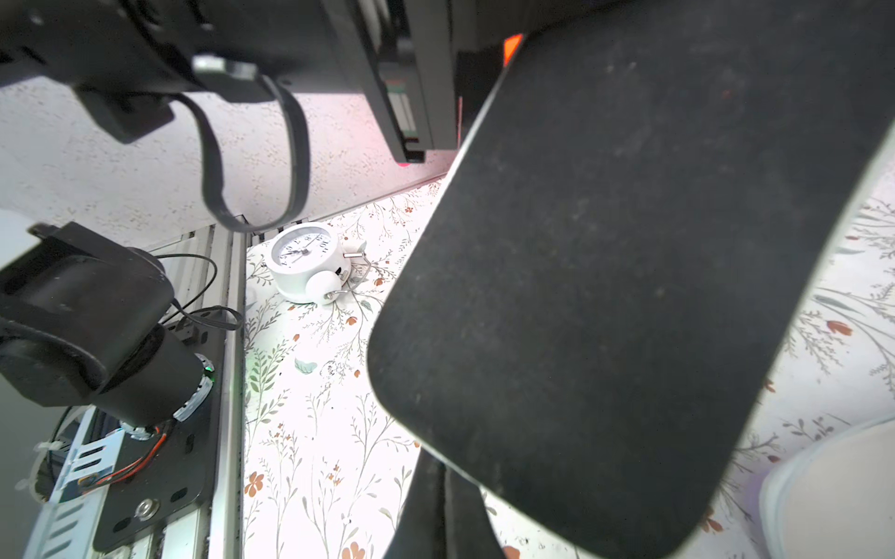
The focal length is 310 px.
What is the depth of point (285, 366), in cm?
30.2
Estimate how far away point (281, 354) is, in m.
0.314
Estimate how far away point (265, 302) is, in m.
0.370
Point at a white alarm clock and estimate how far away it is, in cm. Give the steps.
Pixel: (306, 257)
Edge pixels: (276, 236), (344, 292)
Apparent size = √((344 − 276)² + (292 − 236)²) = 88 px
True size ≈ 10.5 cm
Depth = focal length × true size / apparent size = 310 × 10.5 / 88 = 37.0 cm
